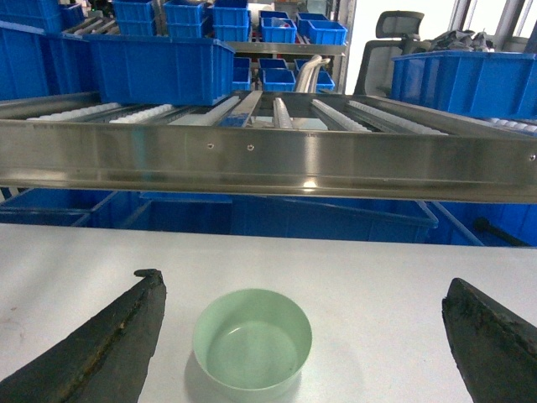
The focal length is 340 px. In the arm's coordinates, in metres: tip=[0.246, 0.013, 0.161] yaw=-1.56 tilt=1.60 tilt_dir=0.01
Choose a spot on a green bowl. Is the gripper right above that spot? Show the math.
Green bowl: at (252, 348)
Going straight down, the gripper lands: below the image
Gap right in the image ≈ -0.031 m
Gap up in the image ≈ 0.171 m
Image right, in the arm's axes = (cos(yaw), sin(yaw)) = (cos(-1.56), sin(-1.56)) = (0.011, -1.000)
Image up, in the arm's axes = (-sin(yaw), cos(yaw)) = (1.000, 0.011)
Move = gap right × image right + gap up × image up = -0.031 × (0.011, -1.000) + 0.171 × (1.000, 0.011) = (0.171, 0.033) m
Goal = tip + move = (0.246, 0.013) + (0.171, 0.033) = (0.417, 0.046) m
Distance to move = √(0.171² + 0.033²) = 0.174 m
Lined up (within 0.02 m)? 0.174 ≥ 0.02, so no
